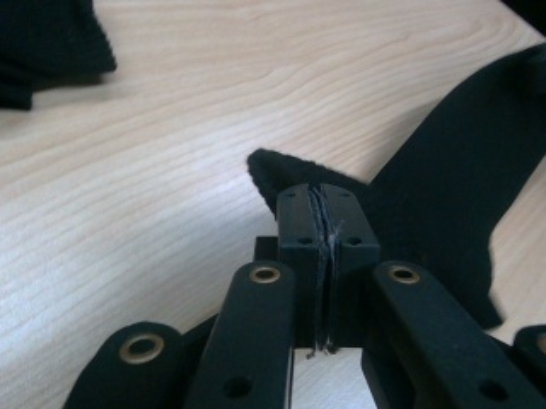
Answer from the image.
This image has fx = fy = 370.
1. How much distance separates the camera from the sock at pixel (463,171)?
21.1 centimetres
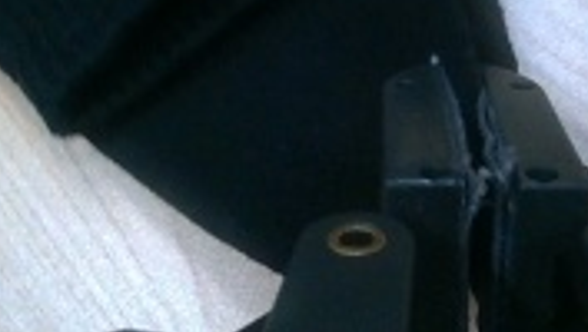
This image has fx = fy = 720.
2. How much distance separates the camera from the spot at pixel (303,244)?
7.4 centimetres
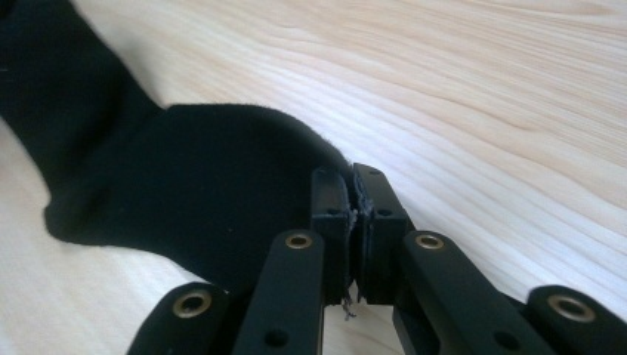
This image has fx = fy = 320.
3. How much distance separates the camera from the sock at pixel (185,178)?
17.3 centimetres
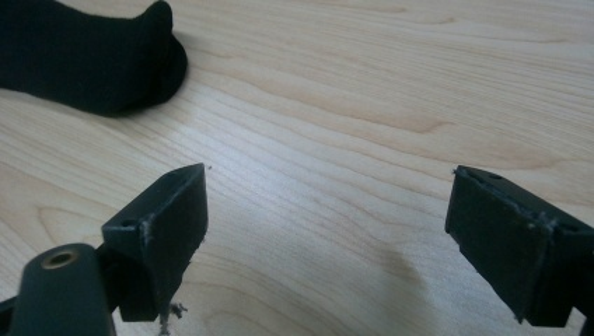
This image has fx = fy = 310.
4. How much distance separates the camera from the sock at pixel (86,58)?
19.5 centimetres
